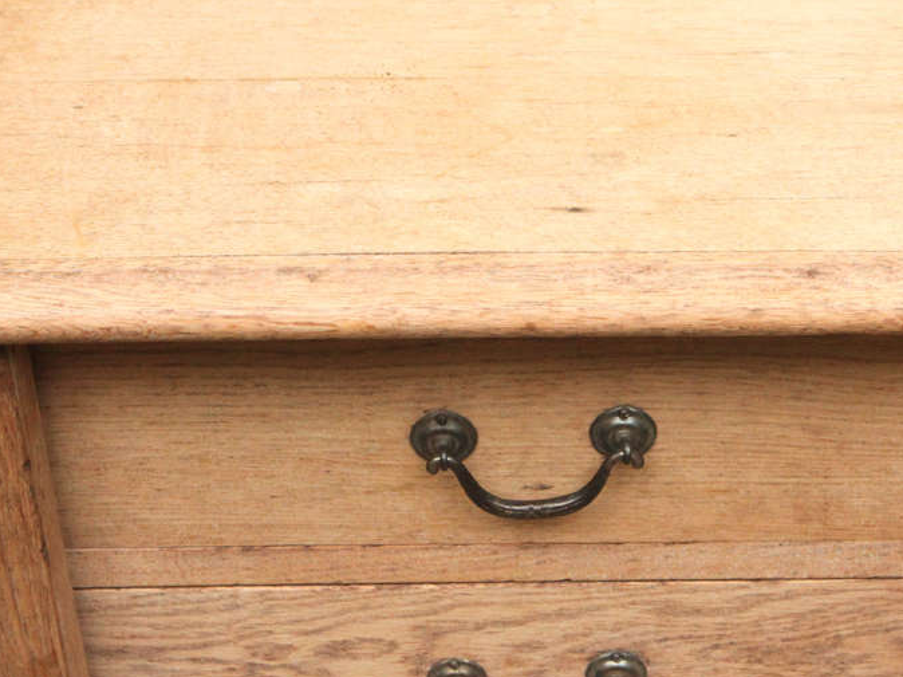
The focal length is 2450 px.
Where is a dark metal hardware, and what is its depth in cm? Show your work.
Location: (464, 437)
Edge pixels: (424, 460), (645, 455)
Size in pixels = sqrt((645 - 424)**2 + (460 - 455)**2) = 221 px
Physical size ~ 10.0 cm
Distance = focal length * physical size / size in pixels = 2450 * 10.0 / 221 = 110.9 cm
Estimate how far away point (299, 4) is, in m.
1.237
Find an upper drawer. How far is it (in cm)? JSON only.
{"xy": [528, 406], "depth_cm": 110.8}
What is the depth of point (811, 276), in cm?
103.2
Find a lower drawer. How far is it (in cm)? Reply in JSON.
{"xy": [531, 648], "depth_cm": 118.3}
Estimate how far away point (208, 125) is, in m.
1.136
